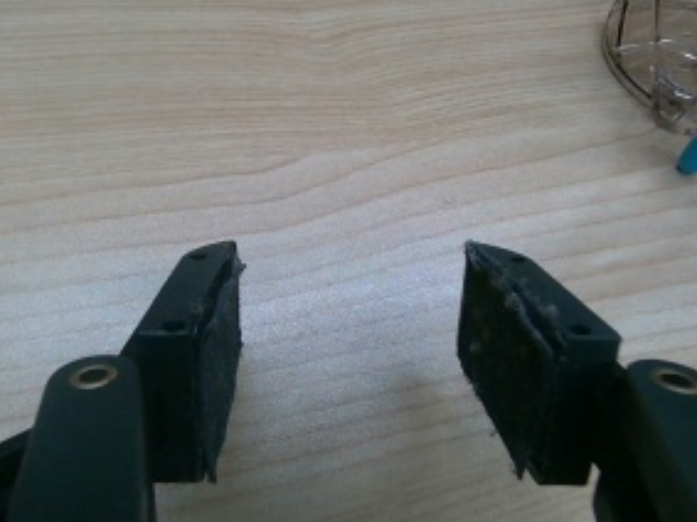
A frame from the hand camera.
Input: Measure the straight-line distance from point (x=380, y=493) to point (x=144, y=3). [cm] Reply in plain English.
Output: The distance from point (x=380, y=493) to point (x=144, y=3) is 16.2 centimeters.
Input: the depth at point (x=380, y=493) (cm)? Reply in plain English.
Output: The estimated depth of point (x=380, y=493) from the camera is 10.6 centimeters.
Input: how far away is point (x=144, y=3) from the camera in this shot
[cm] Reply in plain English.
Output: The distance between the lens and point (x=144, y=3) is 16.9 centimeters.
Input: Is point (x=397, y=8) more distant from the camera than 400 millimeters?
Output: no
